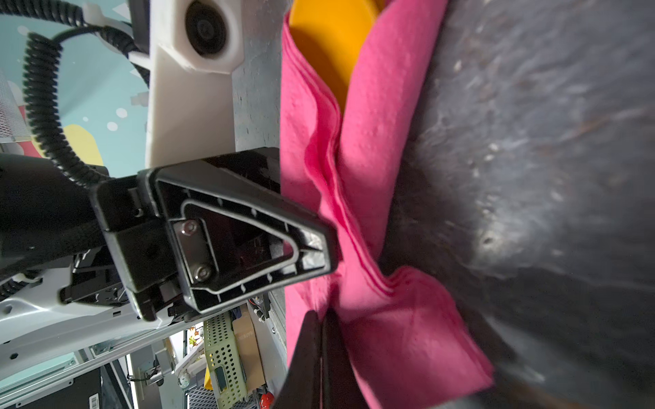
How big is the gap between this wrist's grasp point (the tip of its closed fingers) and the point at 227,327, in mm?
770

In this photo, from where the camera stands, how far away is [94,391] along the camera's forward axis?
27.97 inches

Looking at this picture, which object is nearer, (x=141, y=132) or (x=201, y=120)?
(x=201, y=120)

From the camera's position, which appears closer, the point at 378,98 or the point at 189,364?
the point at 378,98

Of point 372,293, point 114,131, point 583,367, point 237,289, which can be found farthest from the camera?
point 114,131

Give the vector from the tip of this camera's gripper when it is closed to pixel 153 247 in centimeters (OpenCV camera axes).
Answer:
(-7.4, -2.9, 0.8)

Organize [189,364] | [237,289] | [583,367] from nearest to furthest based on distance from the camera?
1. [583,367]
2. [237,289]
3. [189,364]

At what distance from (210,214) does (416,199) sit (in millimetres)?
86

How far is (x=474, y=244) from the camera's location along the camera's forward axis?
6.2 cm

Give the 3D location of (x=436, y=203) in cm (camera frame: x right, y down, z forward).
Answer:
(3.4, 0.2, 6.9)

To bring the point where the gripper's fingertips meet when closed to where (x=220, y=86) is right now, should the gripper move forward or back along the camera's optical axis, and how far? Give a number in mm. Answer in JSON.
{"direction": "forward", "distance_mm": 21}

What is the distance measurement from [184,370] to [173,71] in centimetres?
137.3

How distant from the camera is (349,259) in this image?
76 mm

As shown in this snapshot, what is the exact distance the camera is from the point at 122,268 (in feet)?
0.332

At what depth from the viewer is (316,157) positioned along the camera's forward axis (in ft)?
0.254

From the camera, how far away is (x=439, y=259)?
72 mm

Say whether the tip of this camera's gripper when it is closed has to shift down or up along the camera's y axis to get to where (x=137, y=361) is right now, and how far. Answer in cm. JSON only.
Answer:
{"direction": "down", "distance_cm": 46.3}

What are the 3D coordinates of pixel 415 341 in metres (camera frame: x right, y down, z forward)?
(0.029, 0.042, 0.071)

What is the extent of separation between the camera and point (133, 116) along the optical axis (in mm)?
570

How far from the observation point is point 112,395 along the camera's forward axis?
2.365 feet

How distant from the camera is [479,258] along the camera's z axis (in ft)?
0.200

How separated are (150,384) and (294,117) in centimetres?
112.0

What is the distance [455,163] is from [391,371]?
65 mm

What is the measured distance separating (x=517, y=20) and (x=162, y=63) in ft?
0.390

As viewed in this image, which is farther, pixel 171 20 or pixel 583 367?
pixel 171 20

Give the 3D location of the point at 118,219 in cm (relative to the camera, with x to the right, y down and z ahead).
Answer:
(-8.7, 0.9, 9.8)

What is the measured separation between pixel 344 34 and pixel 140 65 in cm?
10.1
